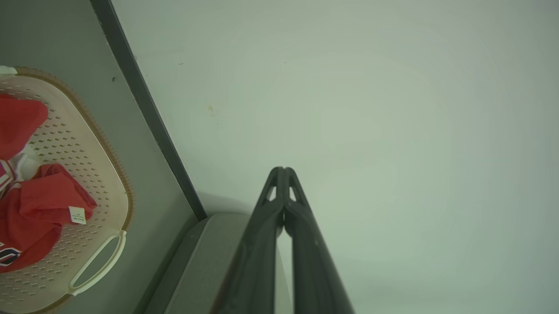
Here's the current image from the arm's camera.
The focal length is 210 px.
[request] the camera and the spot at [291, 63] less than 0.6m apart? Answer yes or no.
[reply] yes
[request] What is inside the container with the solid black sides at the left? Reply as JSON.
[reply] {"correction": "The container at the left is not black with solid sides; it is pale beige and full of small holes.", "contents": "red and white fabric items"}
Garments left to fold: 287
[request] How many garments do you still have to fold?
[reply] I still have 287 garments to fold.
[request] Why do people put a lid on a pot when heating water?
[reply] A lid traps heat and steam, so the water heats up faster.
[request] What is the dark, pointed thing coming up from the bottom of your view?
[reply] Your gripper's fingers
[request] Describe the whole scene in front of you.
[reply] Your dark gripper points towards a plain, pale wall that fills much of the view. At the left, a light laundry-style basket holds red and white fabric on a grey surface. The view appears tilted, with a dark strip running diagonally between the grey surface and the wall.
